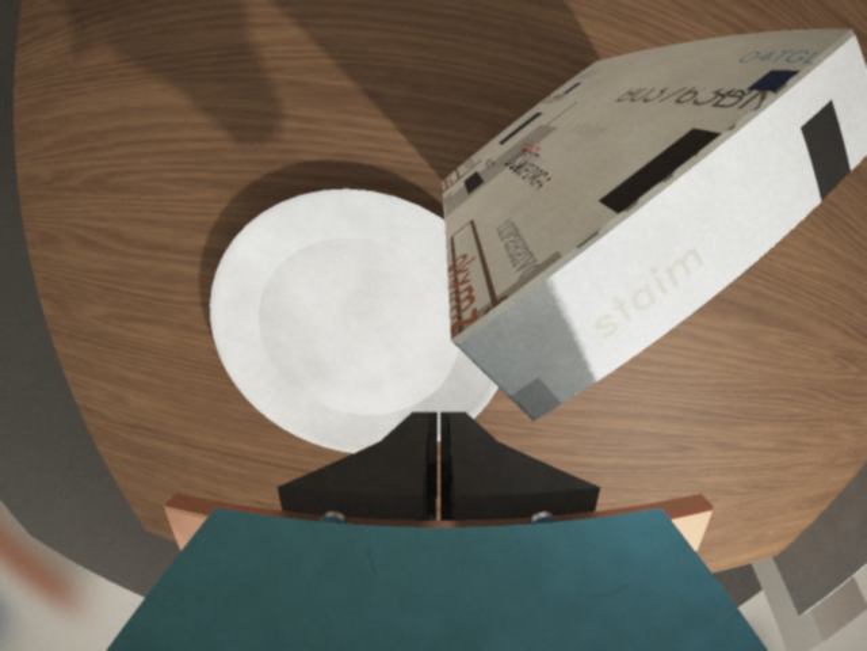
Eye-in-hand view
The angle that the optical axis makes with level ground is 60°.
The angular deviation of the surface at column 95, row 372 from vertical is 90°.
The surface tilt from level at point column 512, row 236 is 90°.
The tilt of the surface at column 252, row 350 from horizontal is 22°.
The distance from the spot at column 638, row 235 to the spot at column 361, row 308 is 16 cm.
